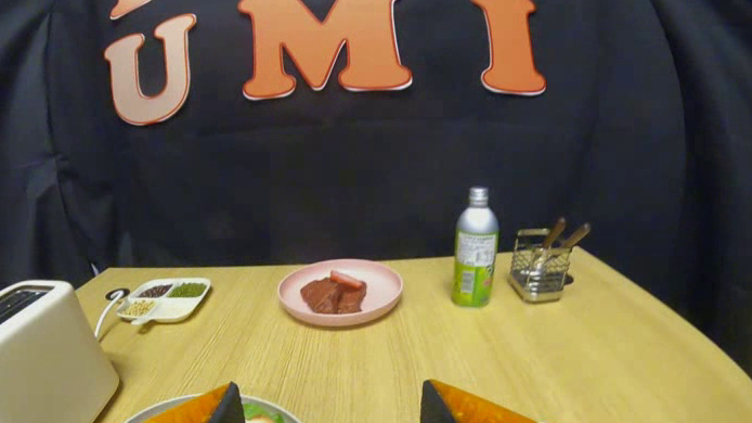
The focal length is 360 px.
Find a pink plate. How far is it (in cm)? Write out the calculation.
Pixel: (377, 274)
Endpoints: (279, 293), (400, 293)
Size in pixels = 400 - 279 = 121 px
Real size ≈ 20.7 cm
Distance = focal length * real size / size in pixels = 360 * 20.7 / 121 = 61.6 cm
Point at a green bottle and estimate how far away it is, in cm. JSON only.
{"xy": [478, 228], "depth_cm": 47.8}
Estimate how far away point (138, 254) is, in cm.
99.8
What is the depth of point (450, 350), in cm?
42.8
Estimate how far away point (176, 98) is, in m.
0.77
